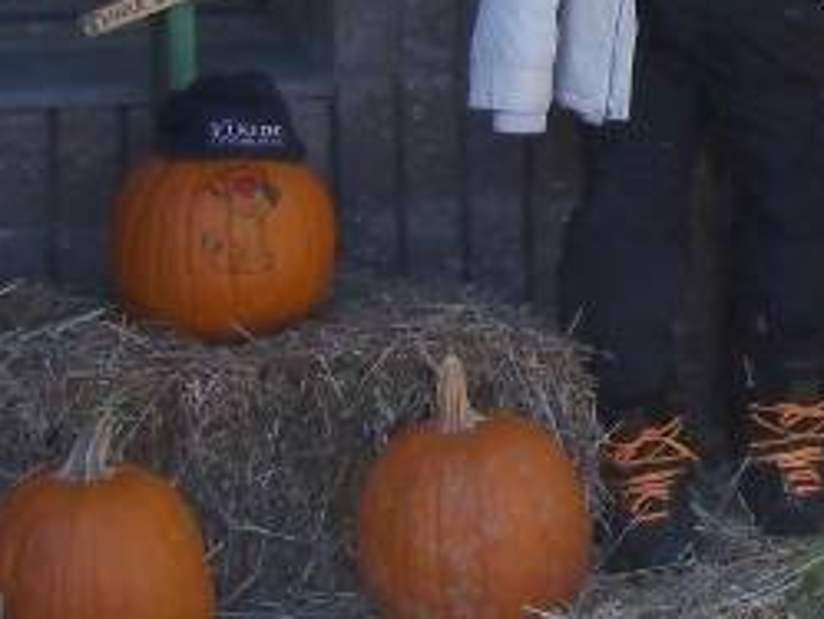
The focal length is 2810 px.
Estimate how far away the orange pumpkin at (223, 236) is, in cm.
414.1
